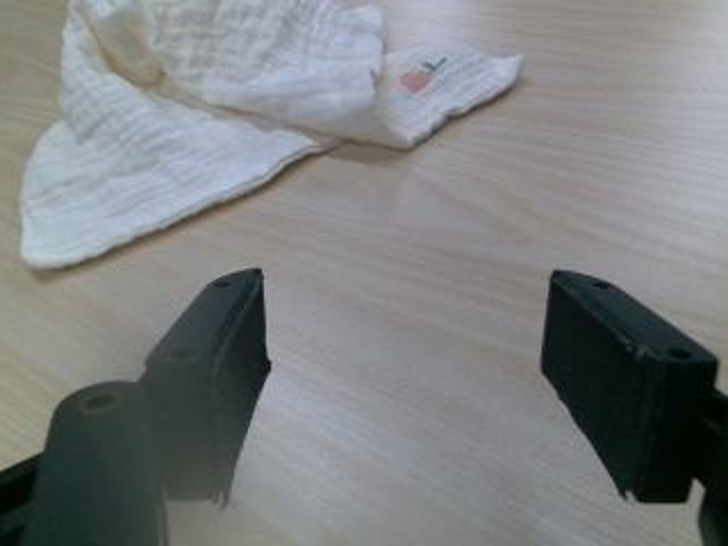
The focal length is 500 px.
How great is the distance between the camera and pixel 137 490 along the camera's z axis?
0.05 meters

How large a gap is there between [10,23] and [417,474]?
19.75 inches

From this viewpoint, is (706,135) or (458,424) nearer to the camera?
(458,424)

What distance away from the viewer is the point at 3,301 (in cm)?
20.7

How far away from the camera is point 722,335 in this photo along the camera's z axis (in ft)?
0.52

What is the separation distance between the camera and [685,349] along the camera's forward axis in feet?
0.22

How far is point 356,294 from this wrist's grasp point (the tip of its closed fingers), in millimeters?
74

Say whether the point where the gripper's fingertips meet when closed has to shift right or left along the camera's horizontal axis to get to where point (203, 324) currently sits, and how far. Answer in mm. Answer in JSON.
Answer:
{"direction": "left", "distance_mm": 34}

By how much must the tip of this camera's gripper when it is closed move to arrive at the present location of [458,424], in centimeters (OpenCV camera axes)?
(2.0, 3.9, 3.7)

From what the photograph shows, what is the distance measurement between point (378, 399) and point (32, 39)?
0.42 m

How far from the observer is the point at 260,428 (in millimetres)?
156

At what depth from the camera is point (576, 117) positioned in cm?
23.9

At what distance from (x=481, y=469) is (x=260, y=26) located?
9.29 inches

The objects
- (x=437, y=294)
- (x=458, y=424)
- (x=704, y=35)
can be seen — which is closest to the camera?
(x=458, y=424)

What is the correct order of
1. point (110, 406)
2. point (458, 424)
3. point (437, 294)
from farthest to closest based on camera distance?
point (437, 294)
point (458, 424)
point (110, 406)

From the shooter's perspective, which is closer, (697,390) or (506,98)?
(697,390)

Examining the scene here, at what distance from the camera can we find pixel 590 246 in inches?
7.36

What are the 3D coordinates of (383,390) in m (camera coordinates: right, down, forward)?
(0.006, 0.038, 0.160)

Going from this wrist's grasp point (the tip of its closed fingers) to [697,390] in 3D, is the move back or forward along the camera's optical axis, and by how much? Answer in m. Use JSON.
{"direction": "back", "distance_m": 0.047}

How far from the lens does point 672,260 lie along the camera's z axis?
0.18 metres

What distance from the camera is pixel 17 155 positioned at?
279 millimetres

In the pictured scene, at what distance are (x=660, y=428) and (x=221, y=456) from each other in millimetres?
62

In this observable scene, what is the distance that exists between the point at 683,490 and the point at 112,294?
0.20m

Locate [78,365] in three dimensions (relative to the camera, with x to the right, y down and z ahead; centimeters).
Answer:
(-10.5, 3.4, 18.1)

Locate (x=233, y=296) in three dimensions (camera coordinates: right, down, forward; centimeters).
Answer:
(-2.3, 0.4, 8.7)

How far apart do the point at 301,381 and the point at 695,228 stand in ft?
0.52

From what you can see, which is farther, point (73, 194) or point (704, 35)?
point (704, 35)
